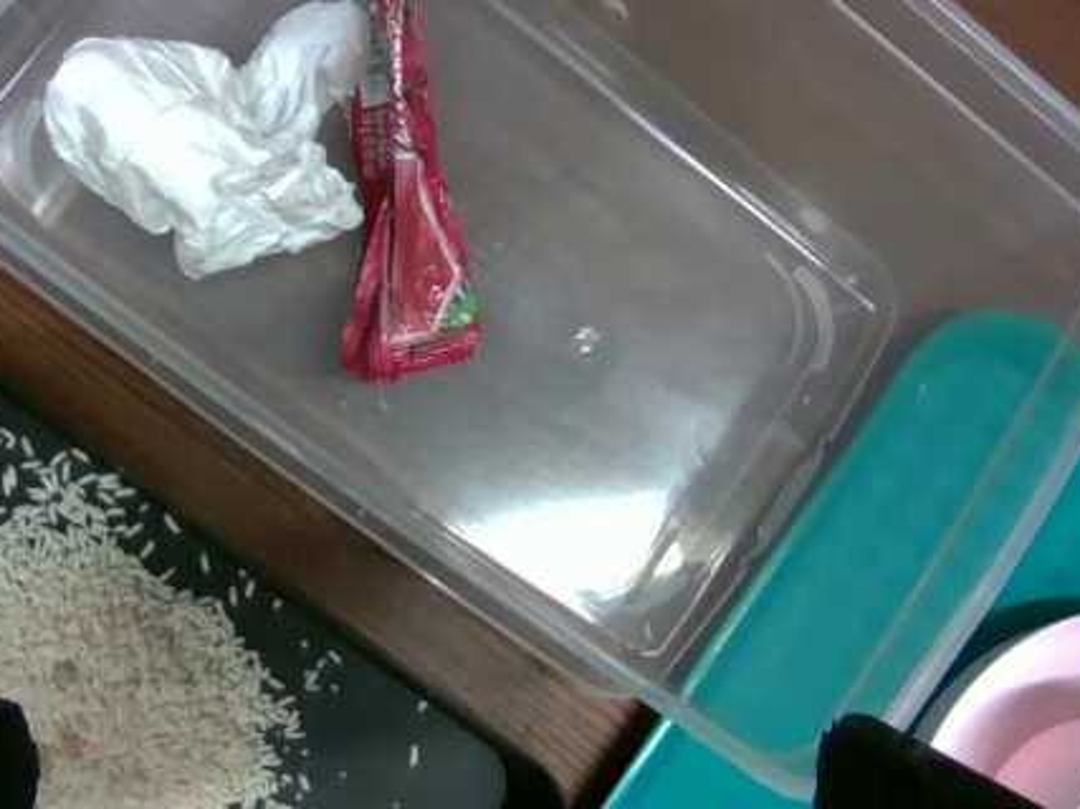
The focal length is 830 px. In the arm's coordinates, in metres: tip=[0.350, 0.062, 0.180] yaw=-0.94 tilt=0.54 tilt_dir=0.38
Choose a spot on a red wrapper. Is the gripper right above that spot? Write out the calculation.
Red wrapper: pixel (413, 319)
Spot straight below the gripper: (343, 594)
Gap right in the picture: about 0.018 m
Gap up in the picture: about 0.088 m
Picture right, in the arm's axes = (cos(yaw), sin(yaw)) = (cos(-0.94), sin(-0.94)) = (0.590, -0.808)
Picture up, in the arm's axes = (-sin(yaw), cos(yaw)) = (0.808, 0.590)
Move = gap right * picture right + gap up * picture up = 0.018 * (0.590, -0.808) + 0.088 * (0.808, 0.590) = (0.082, 0.037) m
Goal = tip + move = (0.350, 0.062) + (0.082, 0.037) = (0.432, 0.099) m
Length of the move = sqrt(0.082^2 + 0.037^2) = 0.090 m
Lined up (within 0.02 m)? 0.090 >= 0.02, so no
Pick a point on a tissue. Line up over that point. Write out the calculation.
Tissue: pixel (183, 130)
Spot straight below the gripper: (343, 594)
Gap right in the picture: about -0.048 m
Gap up in the picture: about 0.129 m
Picture right, in the arm's axes = (cos(yaw), sin(yaw)) = (cos(-0.94), sin(-0.94)) = (0.590, -0.808)
Picture up, in the arm's axes = (-sin(yaw), cos(yaw)) = (0.808, 0.590)
Move = gap right * picture right + gap up * picture up = -0.048 * (0.590, -0.808) + 0.129 * (0.808, 0.590) = (0.076, 0.115) m
Goal = tip + move = (0.350, 0.062) + (0.076, 0.115) = (0.426, 0.177) m
Length of the move = sqrt(0.076^2 + 0.115^2) = 0.138 m
Lined up already (within 0.02 m)? 0.138 >= 0.02, so no
